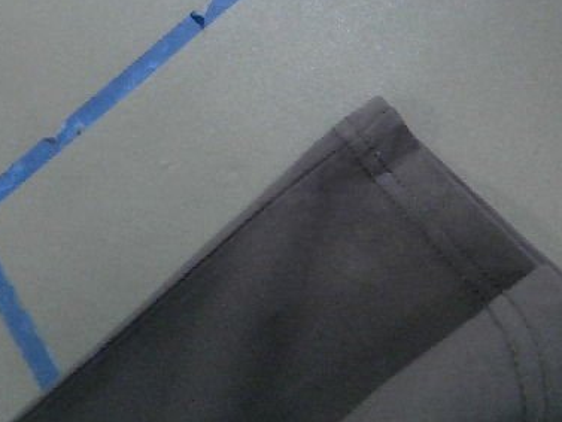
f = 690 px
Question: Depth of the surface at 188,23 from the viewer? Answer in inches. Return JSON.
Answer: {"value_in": 11.1}

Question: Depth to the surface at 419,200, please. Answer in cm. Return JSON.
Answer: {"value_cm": 23.7}

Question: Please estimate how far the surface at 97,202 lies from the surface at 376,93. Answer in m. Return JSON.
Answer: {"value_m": 0.116}

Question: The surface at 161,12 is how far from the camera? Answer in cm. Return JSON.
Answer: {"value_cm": 28.7}

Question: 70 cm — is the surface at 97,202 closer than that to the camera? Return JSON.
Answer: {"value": true}

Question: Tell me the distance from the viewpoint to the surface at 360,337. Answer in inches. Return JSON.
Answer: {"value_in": 9.1}

